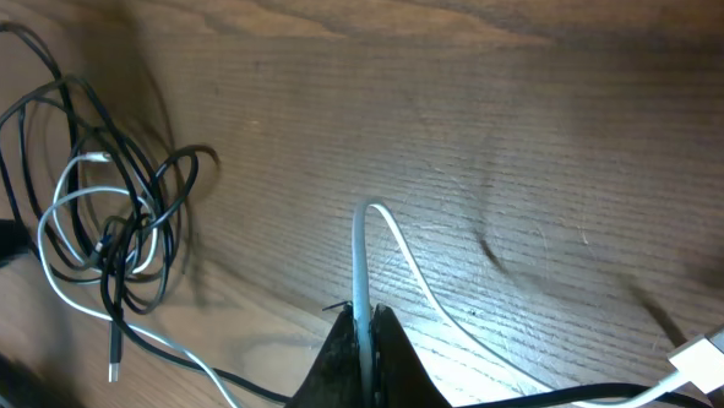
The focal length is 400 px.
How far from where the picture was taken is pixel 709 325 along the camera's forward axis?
0.158 m

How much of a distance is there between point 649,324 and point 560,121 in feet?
0.304

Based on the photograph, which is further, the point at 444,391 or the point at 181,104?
the point at 181,104

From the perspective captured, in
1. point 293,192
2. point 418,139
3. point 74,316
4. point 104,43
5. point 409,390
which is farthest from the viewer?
point 74,316

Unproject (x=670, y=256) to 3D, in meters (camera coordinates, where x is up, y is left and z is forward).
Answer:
(-0.021, -0.124, 0.160)

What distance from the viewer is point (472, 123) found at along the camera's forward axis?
0.187 m

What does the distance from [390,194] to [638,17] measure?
0.422ft

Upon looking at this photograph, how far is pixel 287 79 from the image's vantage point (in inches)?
9.11

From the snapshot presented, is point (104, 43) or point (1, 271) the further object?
point (1, 271)

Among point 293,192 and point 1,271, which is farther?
point 1,271

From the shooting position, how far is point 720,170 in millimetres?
149

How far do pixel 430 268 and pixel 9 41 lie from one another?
17.53 inches

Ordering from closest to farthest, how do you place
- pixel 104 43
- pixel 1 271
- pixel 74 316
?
1. pixel 104 43
2. pixel 74 316
3. pixel 1 271

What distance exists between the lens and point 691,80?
0.487 feet

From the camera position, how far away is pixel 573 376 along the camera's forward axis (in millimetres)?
183

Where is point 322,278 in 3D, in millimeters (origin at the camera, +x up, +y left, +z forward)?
(-45, 24, 241)

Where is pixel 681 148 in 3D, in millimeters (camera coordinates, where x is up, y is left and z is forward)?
(21, -123, 153)

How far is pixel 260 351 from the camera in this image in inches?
10.79

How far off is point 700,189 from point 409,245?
0.123 metres

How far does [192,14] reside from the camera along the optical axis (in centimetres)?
25.8

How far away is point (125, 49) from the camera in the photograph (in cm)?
29.4

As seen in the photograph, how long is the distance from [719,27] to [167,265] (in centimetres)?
33.3

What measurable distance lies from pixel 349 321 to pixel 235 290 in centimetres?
21.2
